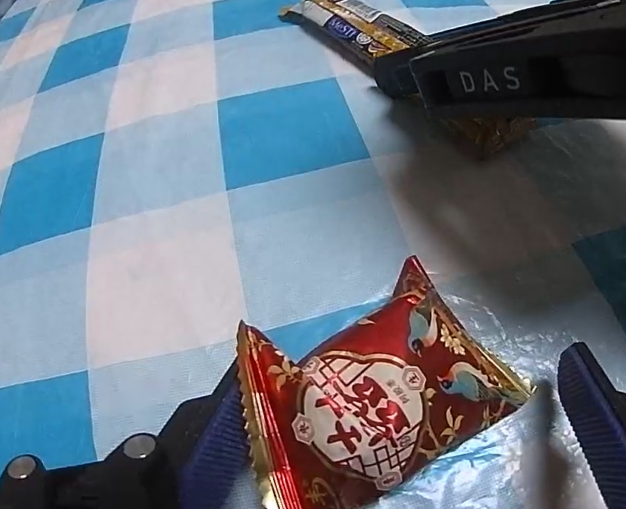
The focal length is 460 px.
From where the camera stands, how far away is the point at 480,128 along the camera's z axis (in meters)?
0.16

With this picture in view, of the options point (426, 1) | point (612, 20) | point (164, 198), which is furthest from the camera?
point (426, 1)

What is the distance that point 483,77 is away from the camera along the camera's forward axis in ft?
0.32

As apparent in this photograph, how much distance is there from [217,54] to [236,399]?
18.3 centimetres

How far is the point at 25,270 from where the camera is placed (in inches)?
6.15

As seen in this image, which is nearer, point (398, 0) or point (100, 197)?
point (100, 197)

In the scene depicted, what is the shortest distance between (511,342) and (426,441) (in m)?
0.05

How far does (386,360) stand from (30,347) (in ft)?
0.41

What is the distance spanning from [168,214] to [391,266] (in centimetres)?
8.3

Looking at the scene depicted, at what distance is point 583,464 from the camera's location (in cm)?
10.2

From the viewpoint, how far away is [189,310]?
142 millimetres

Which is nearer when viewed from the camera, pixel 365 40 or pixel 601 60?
pixel 601 60

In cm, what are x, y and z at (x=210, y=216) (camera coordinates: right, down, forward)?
(-3.7, -1.3, 16.2)

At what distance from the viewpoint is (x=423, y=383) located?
0.322ft

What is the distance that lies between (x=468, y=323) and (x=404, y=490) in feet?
0.18

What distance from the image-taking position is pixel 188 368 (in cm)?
13.1

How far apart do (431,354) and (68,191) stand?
0.529 feet

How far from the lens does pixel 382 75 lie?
182 millimetres

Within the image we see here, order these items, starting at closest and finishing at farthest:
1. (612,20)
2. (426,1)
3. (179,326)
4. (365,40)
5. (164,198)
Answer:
(612,20) < (179,326) < (164,198) < (365,40) < (426,1)

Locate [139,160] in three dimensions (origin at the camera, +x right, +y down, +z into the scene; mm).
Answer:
(-75, -38, 182)

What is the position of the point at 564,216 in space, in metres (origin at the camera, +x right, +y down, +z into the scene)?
(0.091, -0.014, 0.149)

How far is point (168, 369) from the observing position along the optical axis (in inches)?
5.17

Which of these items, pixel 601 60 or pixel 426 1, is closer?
pixel 601 60
